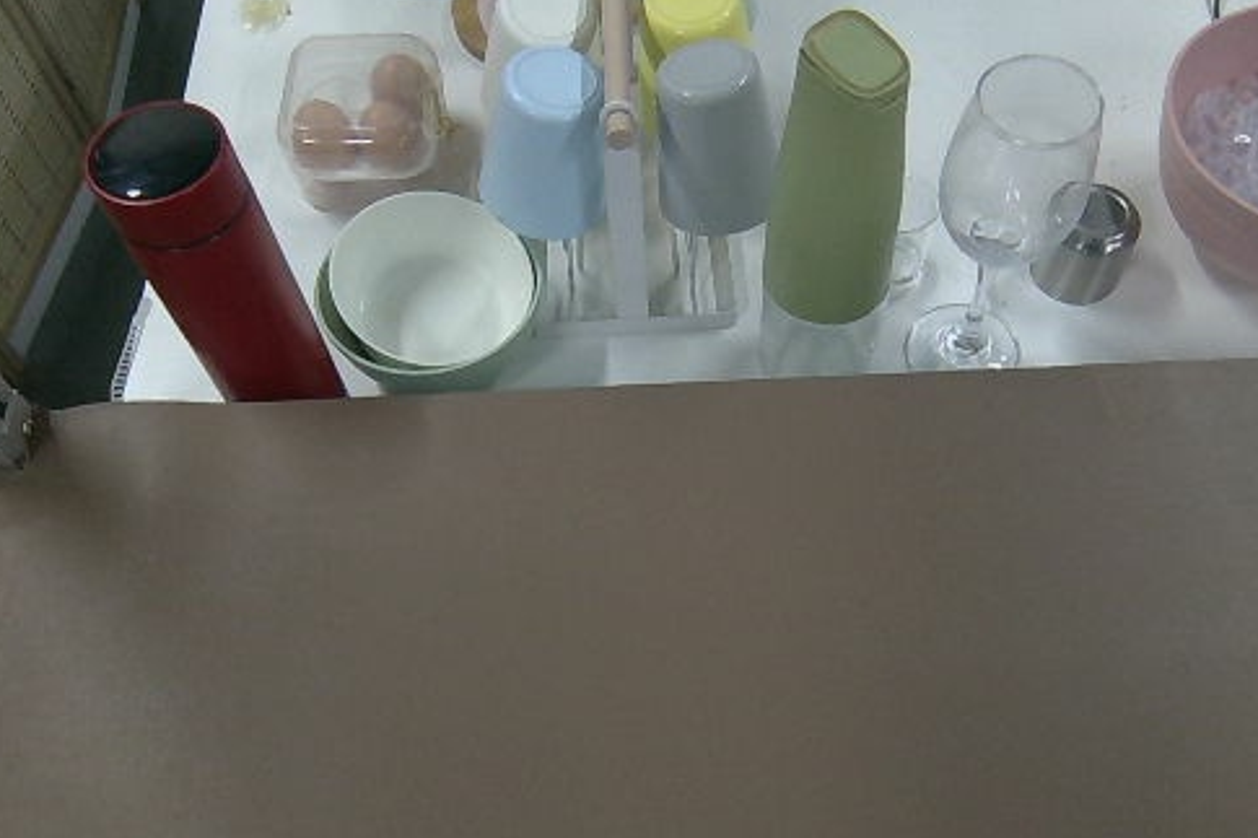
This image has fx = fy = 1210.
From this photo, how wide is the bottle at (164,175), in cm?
Approx. 6.0 cm.
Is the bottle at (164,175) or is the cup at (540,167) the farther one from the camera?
The cup.
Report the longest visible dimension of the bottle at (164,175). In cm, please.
Approx. 15.4 cm.
